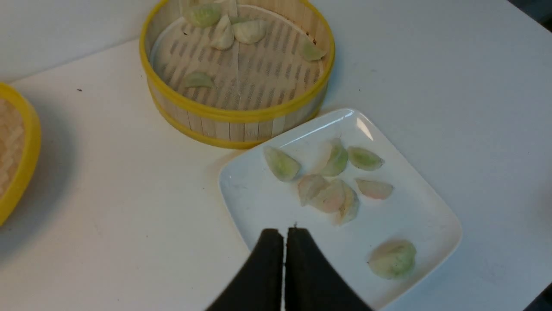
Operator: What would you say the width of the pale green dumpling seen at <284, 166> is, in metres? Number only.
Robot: 0.029
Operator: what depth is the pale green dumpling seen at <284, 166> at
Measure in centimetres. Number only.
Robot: 48.5
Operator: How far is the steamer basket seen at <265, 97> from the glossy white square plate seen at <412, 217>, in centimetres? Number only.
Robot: 24.7
